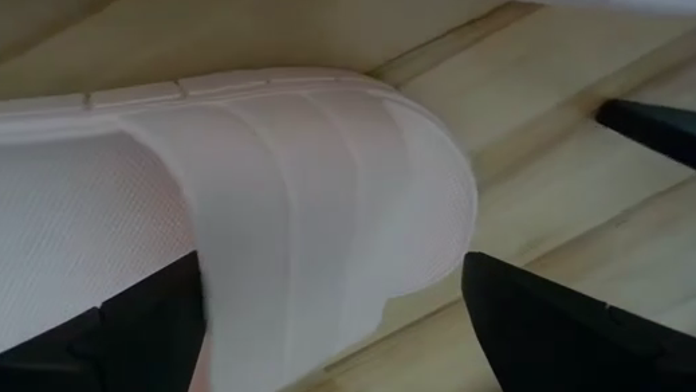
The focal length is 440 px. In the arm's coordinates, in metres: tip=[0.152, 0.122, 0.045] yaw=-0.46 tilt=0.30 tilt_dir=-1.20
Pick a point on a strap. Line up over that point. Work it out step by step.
Strap: pixel (310, 196)
Going straight down, the gripper lands at: (323, 242)
Offset right in the picture ≈ -0.004 m
Offset up in the picture ≈ 0.015 m
Picture right, in the arm's axes = (cos(yaw), sin(yaw)) = (cos(-0.46), sin(-0.46)) = (0.896, -0.444)
Picture up, in the arm's axes = (-sin(yaw), cos(yaw)) = (0.444, 0.896)
Move = offset right × picture right + offset up × picture up = -0.004 × (0.896, -0.444) + 0.015 × (0.444, 0.896) = (0.003, 0.015) m
Target = tip + move = (0.152, 0.122) + (0.003, 0.015) = (0.155, 0.137) m
Distance to move = √(0.003² + 0.015²) = 0.015 m
Lined up to begin with (within 0.02 m)? 0.015 < 0.02, so yes
